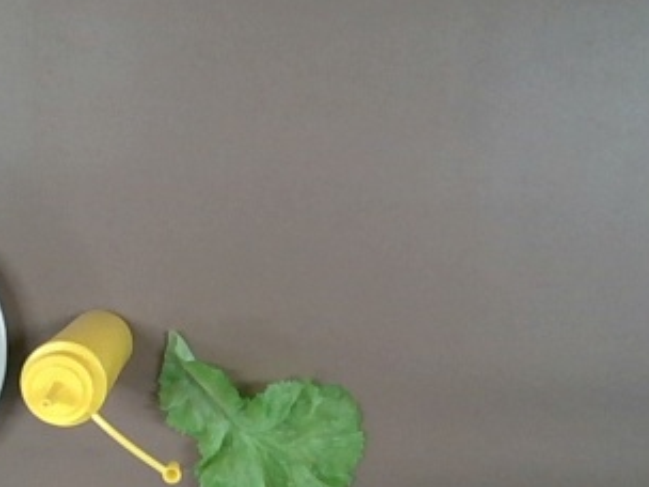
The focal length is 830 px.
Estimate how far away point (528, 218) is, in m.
0.566
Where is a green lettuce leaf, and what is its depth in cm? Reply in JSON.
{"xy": [280, 449], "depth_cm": 58.1}
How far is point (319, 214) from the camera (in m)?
0.568
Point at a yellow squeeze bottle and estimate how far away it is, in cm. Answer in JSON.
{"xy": [71, 374], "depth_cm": 43.7}
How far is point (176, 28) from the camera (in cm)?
54.9
